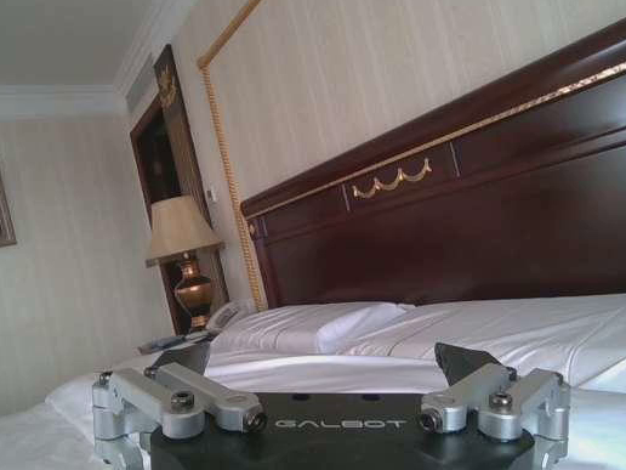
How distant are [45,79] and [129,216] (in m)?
1.123

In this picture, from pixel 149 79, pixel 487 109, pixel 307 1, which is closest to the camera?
pixel 487 109

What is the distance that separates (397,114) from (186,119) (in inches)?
65.79

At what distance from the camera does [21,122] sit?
131.56 inches

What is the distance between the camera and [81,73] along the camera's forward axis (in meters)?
3.394

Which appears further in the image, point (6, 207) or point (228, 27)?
point (6, 207)

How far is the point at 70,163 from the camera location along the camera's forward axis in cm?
348.2

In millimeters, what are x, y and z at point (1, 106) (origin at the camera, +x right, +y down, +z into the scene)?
(-2191, -907, 3286)

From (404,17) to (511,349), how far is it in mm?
1034

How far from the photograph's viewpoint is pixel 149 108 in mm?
3234

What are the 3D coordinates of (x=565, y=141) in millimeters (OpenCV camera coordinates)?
(554, -205, 1051)

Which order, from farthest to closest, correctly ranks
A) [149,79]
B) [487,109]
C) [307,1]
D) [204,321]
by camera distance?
[149,79] → [204,321] → [307,1] → [487,109]

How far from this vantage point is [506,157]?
3.830ft

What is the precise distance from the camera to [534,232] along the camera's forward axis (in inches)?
45.22

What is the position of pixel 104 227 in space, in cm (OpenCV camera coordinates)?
(-156.7, -5.5, 354.0)

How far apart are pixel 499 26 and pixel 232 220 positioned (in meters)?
1.667

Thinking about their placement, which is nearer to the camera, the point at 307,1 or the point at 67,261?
the point at 307,1

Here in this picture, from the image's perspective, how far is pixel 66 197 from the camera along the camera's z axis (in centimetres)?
342.8

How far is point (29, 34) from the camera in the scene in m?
2.763

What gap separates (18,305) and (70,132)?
130.9cm

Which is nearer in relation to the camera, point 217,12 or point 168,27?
point 217,12

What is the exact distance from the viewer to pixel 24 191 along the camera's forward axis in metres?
3.284

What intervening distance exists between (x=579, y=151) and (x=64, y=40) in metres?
3.017
